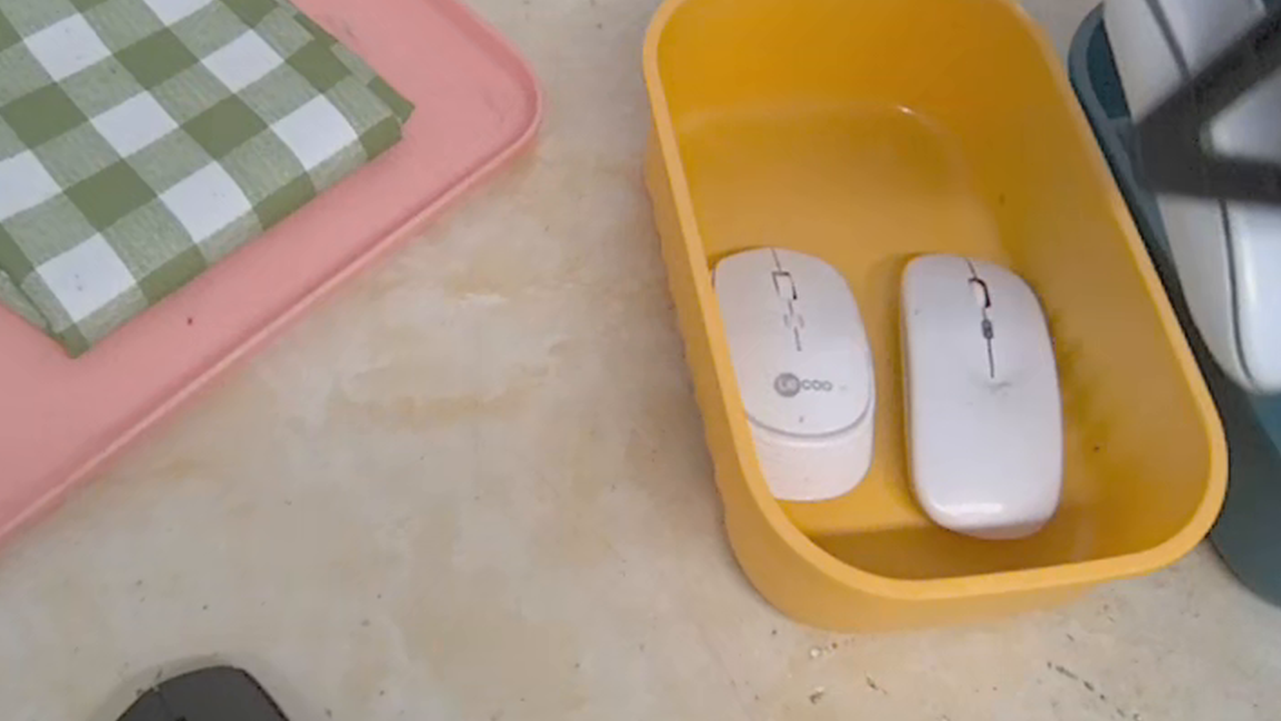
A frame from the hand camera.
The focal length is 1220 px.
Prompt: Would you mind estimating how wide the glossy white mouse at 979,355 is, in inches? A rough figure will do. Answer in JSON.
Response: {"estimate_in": 2}

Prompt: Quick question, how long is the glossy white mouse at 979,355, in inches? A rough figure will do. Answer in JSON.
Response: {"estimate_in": 4}

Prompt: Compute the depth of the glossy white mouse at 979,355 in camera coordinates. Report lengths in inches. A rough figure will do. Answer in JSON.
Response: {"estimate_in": 17}

